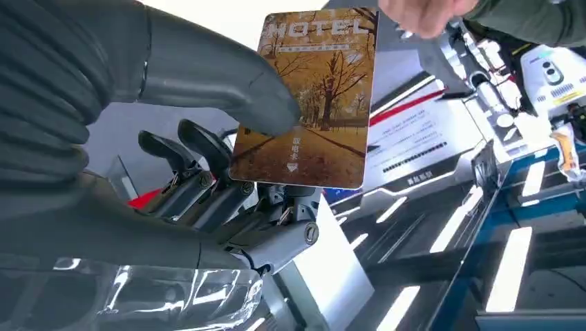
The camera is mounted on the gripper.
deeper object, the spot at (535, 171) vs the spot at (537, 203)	The spot at (535, 171).
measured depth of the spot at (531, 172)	468 cm.
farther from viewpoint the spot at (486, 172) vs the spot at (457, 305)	The spot at (486, 172).
